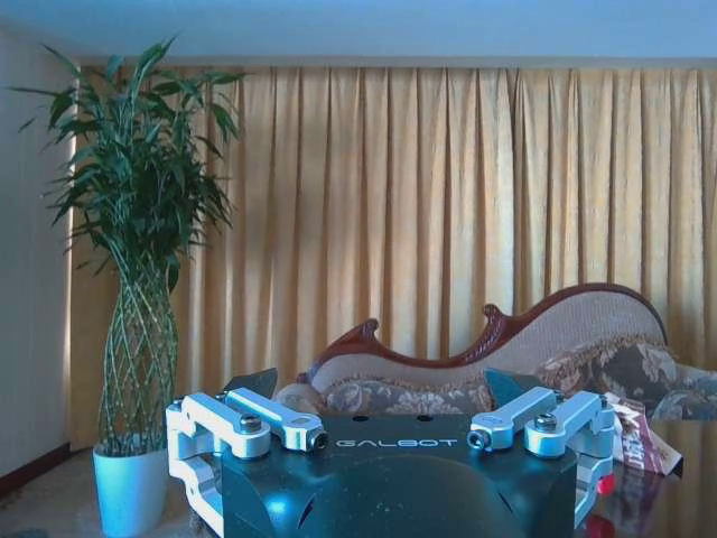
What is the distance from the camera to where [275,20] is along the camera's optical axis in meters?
2.041

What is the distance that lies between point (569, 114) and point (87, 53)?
276.2cm

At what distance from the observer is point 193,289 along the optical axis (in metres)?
2.626

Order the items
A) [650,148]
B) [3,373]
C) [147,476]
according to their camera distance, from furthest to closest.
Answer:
1. [650,148]
2. [3,373]
3. [147,476]

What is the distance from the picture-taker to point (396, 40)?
7.298ft

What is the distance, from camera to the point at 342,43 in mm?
2260

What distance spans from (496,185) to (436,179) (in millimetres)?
353

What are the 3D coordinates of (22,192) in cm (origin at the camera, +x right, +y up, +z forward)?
(-175.0, 42.9, 226.8)

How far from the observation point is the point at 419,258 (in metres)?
2.610

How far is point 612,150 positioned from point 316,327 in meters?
2.058

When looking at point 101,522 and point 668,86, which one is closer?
point 101,522

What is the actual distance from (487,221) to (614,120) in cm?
97.7

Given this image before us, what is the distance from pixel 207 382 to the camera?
2594 millimetres

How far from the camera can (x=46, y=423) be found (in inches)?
96.38

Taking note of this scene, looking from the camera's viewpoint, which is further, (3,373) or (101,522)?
(3,373)

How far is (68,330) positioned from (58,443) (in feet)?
2.148

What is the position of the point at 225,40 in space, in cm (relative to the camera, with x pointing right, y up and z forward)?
(-69.2, 120.2, 225.1)

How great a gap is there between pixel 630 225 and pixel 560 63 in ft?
3.378

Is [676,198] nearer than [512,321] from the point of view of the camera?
No

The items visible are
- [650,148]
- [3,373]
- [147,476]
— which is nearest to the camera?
[147,476]

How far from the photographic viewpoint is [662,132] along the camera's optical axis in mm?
2605

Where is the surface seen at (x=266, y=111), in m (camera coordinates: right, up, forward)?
(-0.567, 0.981, 2.641)

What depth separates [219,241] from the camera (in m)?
2.638
